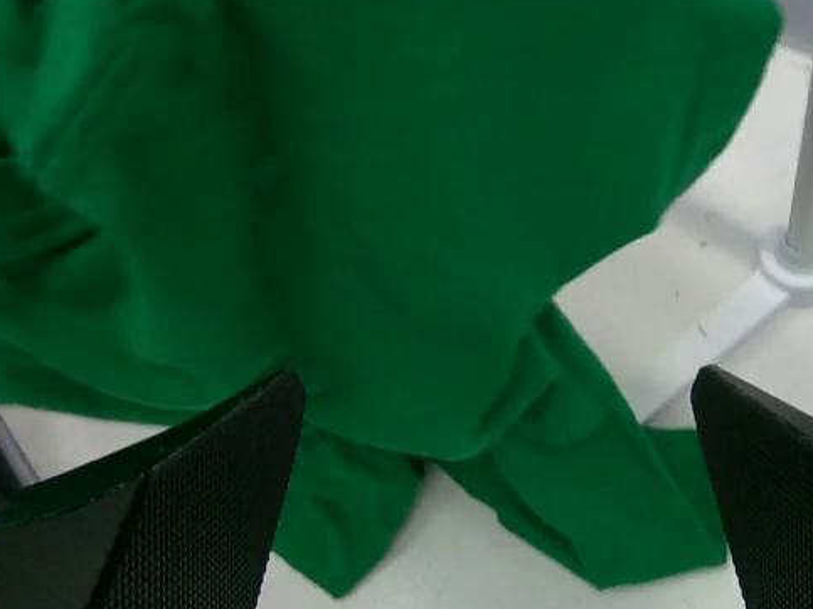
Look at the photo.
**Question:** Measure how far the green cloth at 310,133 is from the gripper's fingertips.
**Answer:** 8.9 cm

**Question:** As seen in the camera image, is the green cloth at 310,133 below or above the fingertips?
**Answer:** above

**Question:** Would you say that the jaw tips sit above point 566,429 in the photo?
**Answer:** yes

